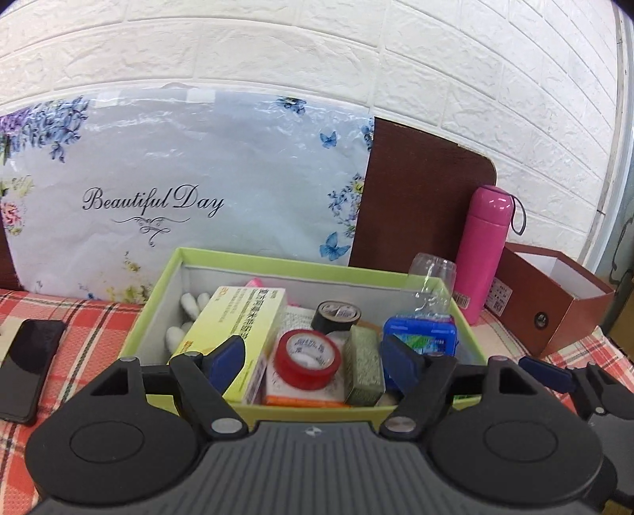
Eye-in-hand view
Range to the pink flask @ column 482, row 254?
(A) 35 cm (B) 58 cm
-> (A) 35 cm
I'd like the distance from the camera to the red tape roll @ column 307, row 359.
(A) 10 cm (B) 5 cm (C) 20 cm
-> (C) 20 cm
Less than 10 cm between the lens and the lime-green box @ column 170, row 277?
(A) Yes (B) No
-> (B) No
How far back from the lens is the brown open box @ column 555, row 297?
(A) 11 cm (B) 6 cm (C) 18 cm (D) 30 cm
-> (D) 30 cm
